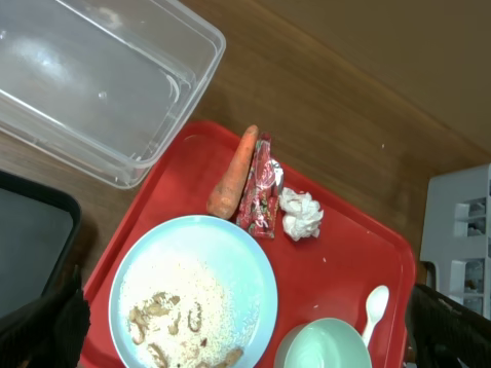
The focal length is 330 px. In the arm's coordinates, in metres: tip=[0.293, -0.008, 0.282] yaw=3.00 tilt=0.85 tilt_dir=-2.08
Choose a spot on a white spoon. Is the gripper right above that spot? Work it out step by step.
White spoon: pixel (377, 299)
Going straight down, the gripper lands at: (138, 295)
Error right in the image ≈ 0.319 m
Error up in the image ≈ -0.002 m
Image right, in the arm's axes = (cos(yaw), sin(yaw)) = (cos(3.00), sin(3.00)) = (-0.990, 0.141)
Image up, in the arm's axes = (-sin(yaw), cos(yaw)) = (-0.141, -0.990)
Move = error right * image right + error up * image up = 0.319 * (-0.990, 0.141) + (-0.002) * (-0.141, -0.990) = (-0.316, 0.047) m
New position = tip + move = (0.293, -0.008) + (-0.316, 0.047) = (-0.023, 0.039) m
Distance to move = sqrt((-0.316)^2 + 0.047^2) = 0.319 m
Lined up (within 0.02 m)? 0.319 >= 0.02, so no
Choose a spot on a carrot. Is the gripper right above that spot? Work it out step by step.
Carrot: pixel (224, 197)
Going straight down, the gripper lands at: (138, 295)
Error right in the image ≈ 0.081 m
Error up in the image ≈ 0.108 m
Image right, in the arm's axes = (cos(yaw), sin(yaw)) = (cos(3.00), sin(3.00)) = (-0.990, 0.141)
Image up, in the arm's axes = (-sin(yaw), cos(yaw)) = (-0.141, -0.990)
Move = error right * image right + error up * image up = 0.081 * (-0.990, 0.141) + 0.108 * (-0.141, -0.990) = (-0.095, -0.095) m
New position = tip + move = (0.293, -0.008) + (-0.095, -0.095) = (0.198, -0.103) m
Distance to move = sqrt((-0.095)^2 + (-0.095)^2) = 0.134 m
Lined up (within 0.02 m)? 0.134 >= 0.02, so no
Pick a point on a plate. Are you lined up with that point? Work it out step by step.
Plate: pixel (203, 237)
Going straight down, the gripper lands at: (138, 295)
Error right in the image ≈ 0.066 m
Error up in the image ≈ 0.065 m
Image right, in the arm's axes = (cos(yaw), sin(yaw)) = (cos(3.00), sin(3.00)) = (-0.990, 0.141)
Image up, in the arm's axes = (-sin(yaw), cos(yaw)) = (-0.141, -0.990)
Move = error right * image right + error up * image up = 0.066 * (-0.990, 0.141) + 0.065 * (-0.141, -0.990) = (-0.075, -0.055) m
New position = tip + move = (0.293, -0.008) + (-0.075, -0.055) = (0.218, -0.063) m
Distance to move = sqrt((-0.075)^2 + (-0.055)^2) = 0.093 m
Lined up (within 0.02 m)? 0.093 >= 0.02, so no
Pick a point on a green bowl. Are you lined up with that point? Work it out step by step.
Green bowl: pixel (323, 343)
Going straight down, the gripper lands at: (138, 295)
Error right in the image ≈ 0.227 m
Error up in the image ≈ -0.056 m
Image right, in the arm's axes = (cos(yaw), sin(yaw)) = (cos(3.00), sin(3.00)) = (-0.990, 0.141)
Image up, in the arm's axes = (-sin(yaw), cos(yaw)) = (-0.141, -0.990)
Move = error right * image right + error up * image up = 0.227 * (-0.990, 0.141) + (-0.056) * (-0.141, -0.990) = (-0.217, 0.087) m
New position = tip + move = (0.293, -0.008) + (-0.217, 0.087) = (0.076, 0.079) m
Distance to move = sqrt((-0.217)^2 + 0.087^2) = 0.234 m
Lined up (within 0.02 m)? 0.234 >= 0.02, so no
